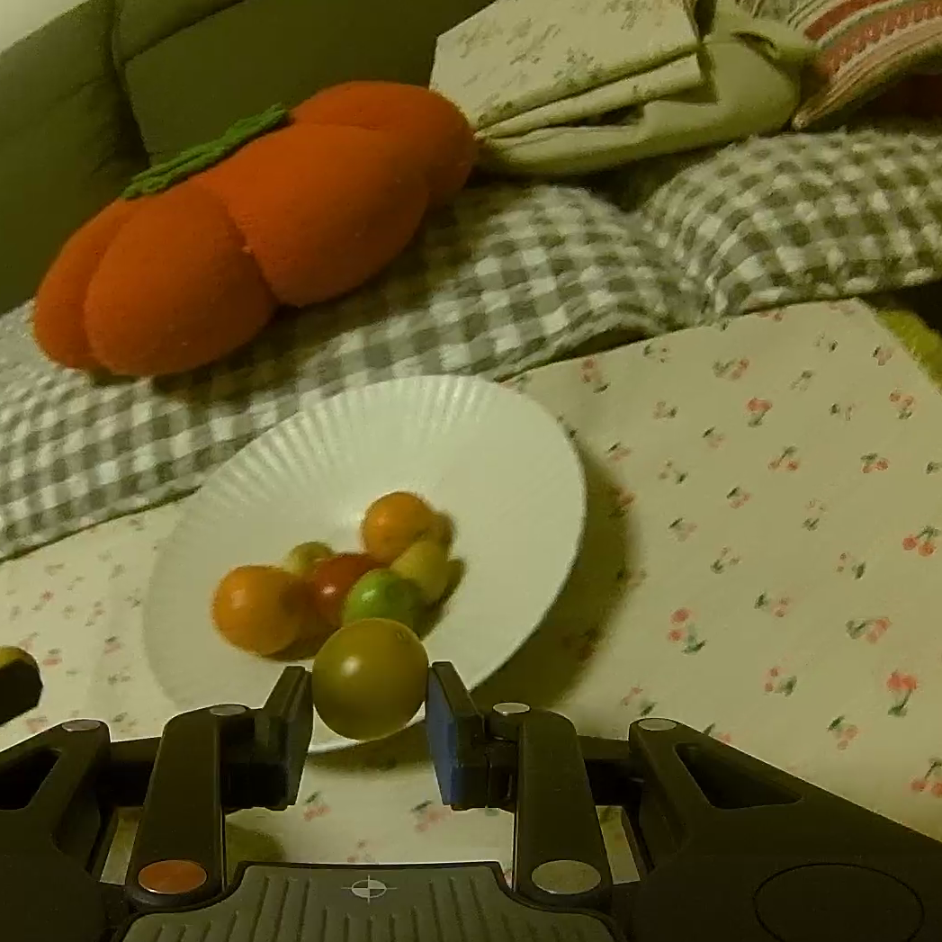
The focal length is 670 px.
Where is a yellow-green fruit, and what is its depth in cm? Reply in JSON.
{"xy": [422, 561], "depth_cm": 27.7}
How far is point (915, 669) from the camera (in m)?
0.181
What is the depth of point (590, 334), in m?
0.337
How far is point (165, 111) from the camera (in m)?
0.774
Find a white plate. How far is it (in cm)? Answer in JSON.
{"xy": [467, 444], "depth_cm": 32.6}
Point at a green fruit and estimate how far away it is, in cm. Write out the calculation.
Position in the image: (367, 683)
Edges: (369, 619), (369, 740)
Size in the image = 740 − 619 = 121 px
Actual size ≈ 2.6 cm
Depth = focal length × actual size ÷ size in the image = 670 × 2.6 ÷ 121 = 14.4 cm
